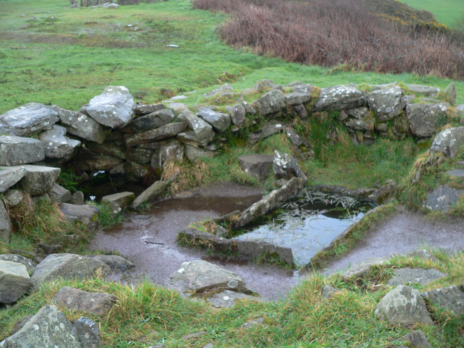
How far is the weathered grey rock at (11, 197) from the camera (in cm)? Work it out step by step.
Endpoints: (8, 189), (18, 204)
True size: about 30.8 cm
Size in pixels = sqrt((18 - 8)^2 + (204 - 189)^2) = 18 px
Focal length: about 380 px
Depth = focal length * true size / size in pixels = 380 * 30.8 / 18 = 650.2 cm
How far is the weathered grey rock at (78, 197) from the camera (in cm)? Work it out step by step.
Endpoints: (77, 190), (77, 204)
True size: about 30.6 cm
Size in pixels = 204 - 190 = 14 px
Depth = focal length * true size / size in pixels = 380 * 30.6 / 14 = 830.6 cm
